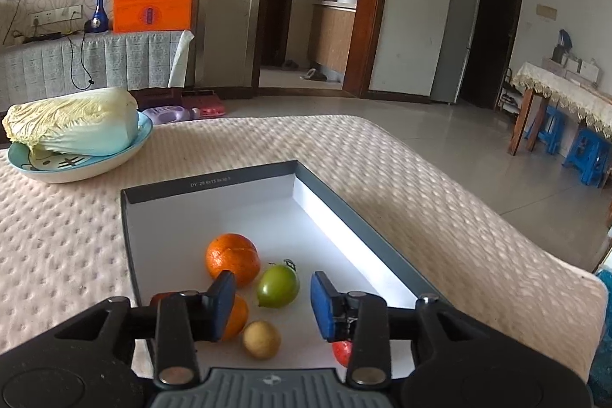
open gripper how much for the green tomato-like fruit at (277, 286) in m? 0.030
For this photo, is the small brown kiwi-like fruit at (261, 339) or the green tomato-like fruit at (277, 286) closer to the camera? small brown kiwi-like fruit
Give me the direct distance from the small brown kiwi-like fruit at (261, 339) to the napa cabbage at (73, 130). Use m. 0.316
